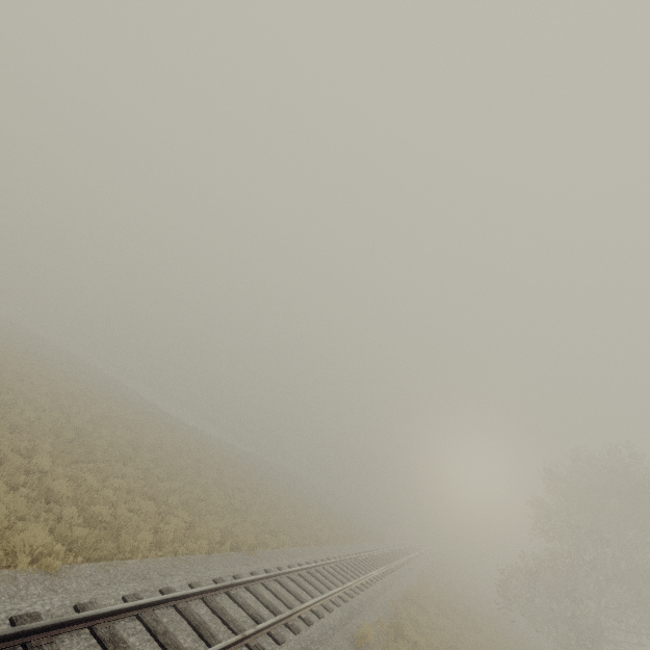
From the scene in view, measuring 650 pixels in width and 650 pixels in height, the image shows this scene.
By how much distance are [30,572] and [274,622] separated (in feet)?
18.8

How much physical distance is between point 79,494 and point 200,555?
4.26m

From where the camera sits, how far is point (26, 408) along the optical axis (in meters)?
15.7

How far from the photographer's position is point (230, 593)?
9.19 m

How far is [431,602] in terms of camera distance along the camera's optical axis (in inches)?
921

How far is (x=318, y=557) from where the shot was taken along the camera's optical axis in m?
17.5

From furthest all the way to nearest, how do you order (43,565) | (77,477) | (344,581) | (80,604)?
(344,581), (77,477), (43,565), (80,604)

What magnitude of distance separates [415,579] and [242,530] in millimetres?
21017

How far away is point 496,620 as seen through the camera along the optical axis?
1215 inches

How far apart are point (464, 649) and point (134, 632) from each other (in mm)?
18683

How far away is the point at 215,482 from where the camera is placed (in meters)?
22.9

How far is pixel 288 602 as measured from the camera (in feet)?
34.7

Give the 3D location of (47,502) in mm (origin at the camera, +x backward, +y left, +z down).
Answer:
(-9761, 8145, 5230)

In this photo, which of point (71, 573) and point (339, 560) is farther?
point (339, 560)

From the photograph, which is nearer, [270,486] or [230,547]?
[230,547]

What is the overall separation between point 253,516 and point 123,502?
28.3 ft

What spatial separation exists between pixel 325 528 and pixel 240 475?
27.0 feet

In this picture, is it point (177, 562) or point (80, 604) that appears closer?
point (80, 604)

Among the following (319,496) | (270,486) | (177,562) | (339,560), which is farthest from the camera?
(319,496)
